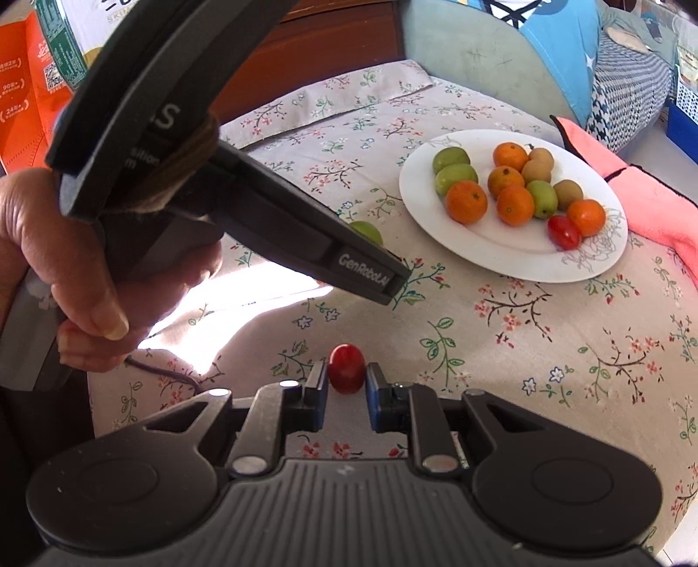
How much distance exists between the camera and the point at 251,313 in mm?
221

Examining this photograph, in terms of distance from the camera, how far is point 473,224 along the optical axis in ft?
0.74

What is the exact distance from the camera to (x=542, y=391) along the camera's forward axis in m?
0.15

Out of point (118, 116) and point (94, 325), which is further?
point (94, 325)

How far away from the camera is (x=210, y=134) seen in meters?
0.07

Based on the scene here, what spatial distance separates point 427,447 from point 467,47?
1.691 ft

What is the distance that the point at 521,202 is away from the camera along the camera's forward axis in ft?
0.66

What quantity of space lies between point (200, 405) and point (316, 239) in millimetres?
58

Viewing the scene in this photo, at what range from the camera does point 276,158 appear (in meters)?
0.34

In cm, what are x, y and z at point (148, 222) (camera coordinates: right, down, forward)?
(-6.8, -2.5, 9.6)

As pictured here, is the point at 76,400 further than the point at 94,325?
Yes

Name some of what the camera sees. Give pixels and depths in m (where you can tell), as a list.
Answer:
- small red tomato (347,367): 0.135 m
- green fruit (370,232)
- printed orange box (22,100)
- plate (502,251): 0.201 m

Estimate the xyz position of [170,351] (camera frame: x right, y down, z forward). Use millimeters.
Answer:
(-129, 43, 214)

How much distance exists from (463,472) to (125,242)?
12.1 centimetres

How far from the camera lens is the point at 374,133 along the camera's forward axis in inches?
13.35

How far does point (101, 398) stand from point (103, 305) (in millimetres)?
181

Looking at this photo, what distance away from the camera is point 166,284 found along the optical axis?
0.386 feet
